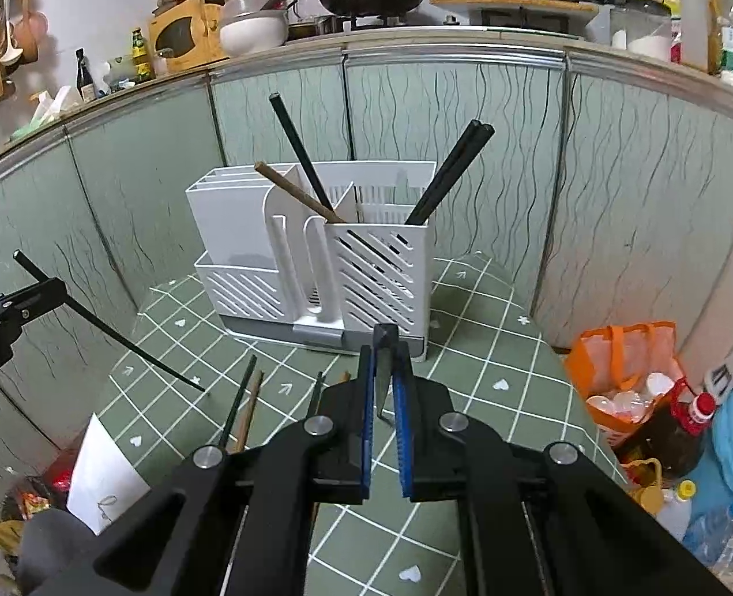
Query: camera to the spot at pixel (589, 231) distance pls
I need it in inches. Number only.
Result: 23.3
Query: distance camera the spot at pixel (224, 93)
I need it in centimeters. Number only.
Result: 80.0
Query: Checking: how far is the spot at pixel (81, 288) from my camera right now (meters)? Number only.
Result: 0.647
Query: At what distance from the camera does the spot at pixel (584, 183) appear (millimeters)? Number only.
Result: 543
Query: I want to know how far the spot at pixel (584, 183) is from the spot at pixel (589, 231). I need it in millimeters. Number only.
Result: 101
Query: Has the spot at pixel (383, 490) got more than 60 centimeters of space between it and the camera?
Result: Nope.
